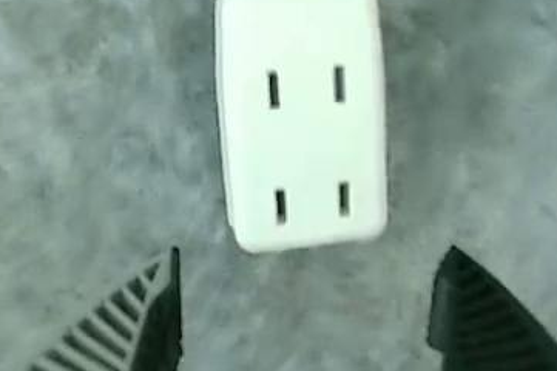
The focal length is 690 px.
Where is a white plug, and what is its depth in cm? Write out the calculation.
Pixel: (298, 42)
Endpoints: (217, 98), (384, 89)
Span in the image = sqrt((384 - 217)**2 + (98 - 89)**2) = 167 px
True span ~ 3.2 cm
Distance from the camera = focal length * true span / span in the image = 690 * 3.2 / 167 = 13.2 cm
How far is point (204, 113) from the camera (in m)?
0.148
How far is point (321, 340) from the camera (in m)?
0.162
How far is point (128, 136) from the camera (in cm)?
14.7
